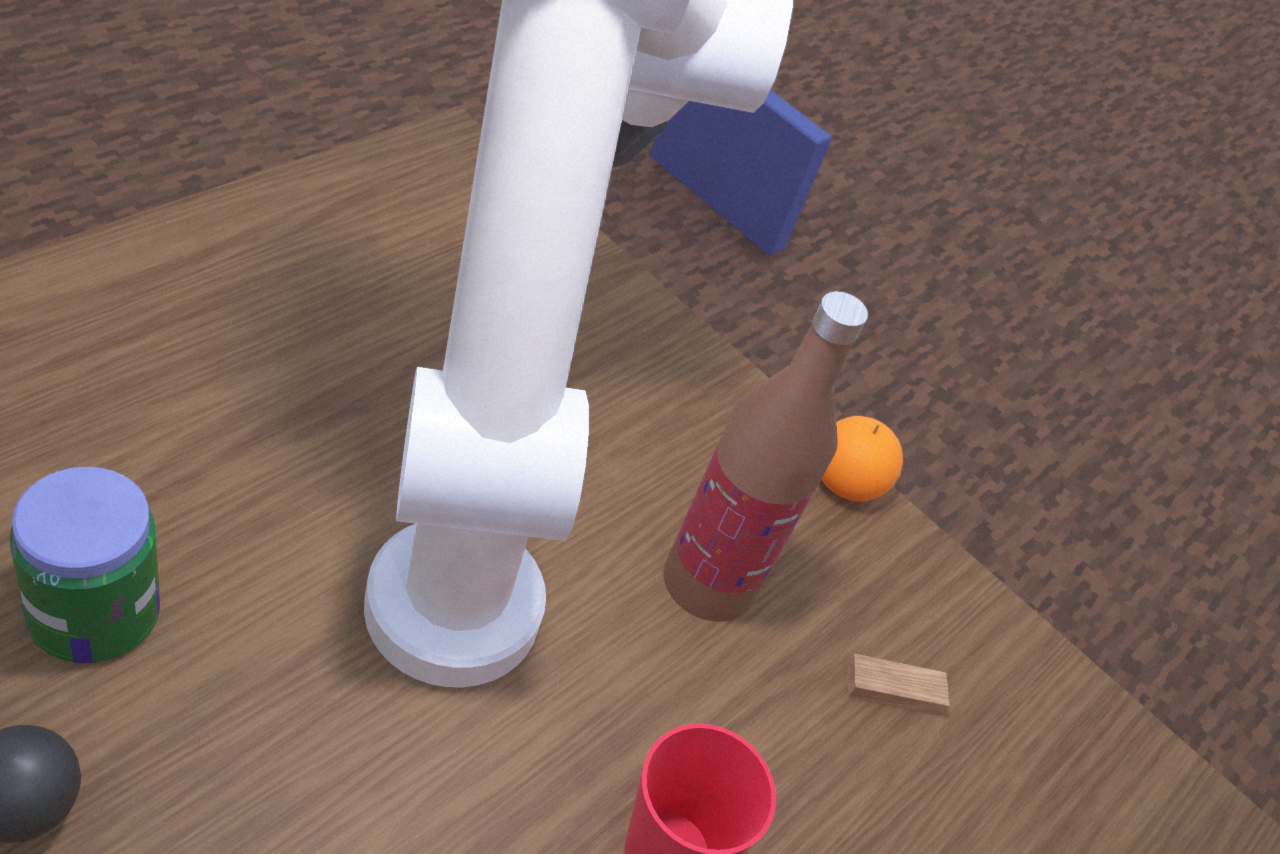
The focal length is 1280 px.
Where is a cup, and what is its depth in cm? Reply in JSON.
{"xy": [701, 795], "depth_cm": 84.9}
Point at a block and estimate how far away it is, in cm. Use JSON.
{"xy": [897, 685], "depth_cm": 96.8}
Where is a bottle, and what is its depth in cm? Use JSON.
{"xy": [763, 472], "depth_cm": 85.7}
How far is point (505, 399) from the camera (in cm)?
74.4
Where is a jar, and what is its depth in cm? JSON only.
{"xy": [86, 564], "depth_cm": 76.4}
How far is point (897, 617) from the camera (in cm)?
103.2
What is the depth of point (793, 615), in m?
1.01
